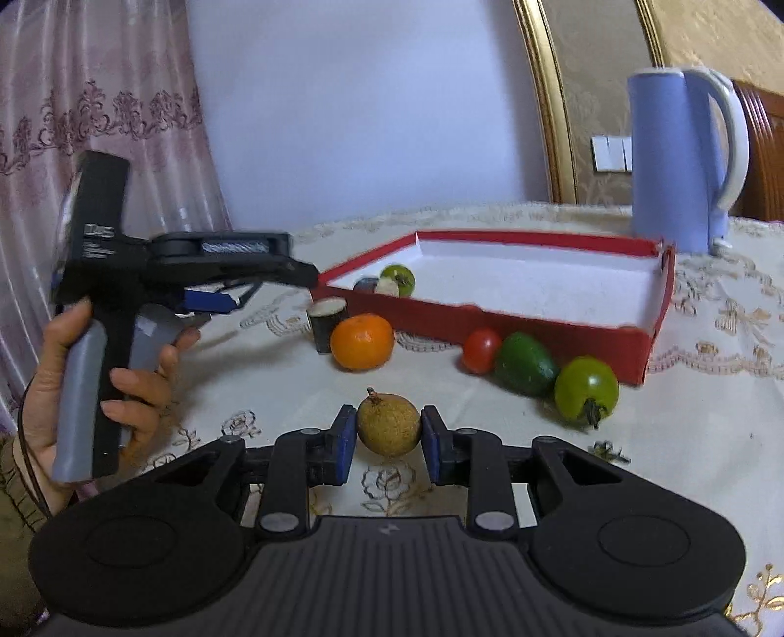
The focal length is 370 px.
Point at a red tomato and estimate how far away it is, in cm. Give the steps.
Pixel: (480, 348)
Edge pixels: (472, 373), (487, 329)
Size in the image = √((487 − 472)² + (373 − 329)²) = 46 px
Real size ≈ 2.8 cm
Distance from the camera = focal length × real size / size in the image = 370 × 2.8 / 46 = 22.5 cm
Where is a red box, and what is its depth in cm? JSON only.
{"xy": [597, 297], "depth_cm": 27.3}
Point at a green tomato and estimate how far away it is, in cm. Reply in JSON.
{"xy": [586, 385], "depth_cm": 15.1}
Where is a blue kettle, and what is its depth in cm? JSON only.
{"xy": [684, 193], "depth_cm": 30.1}
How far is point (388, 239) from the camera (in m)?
0.62
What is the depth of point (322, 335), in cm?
28.5
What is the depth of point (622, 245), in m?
0.30
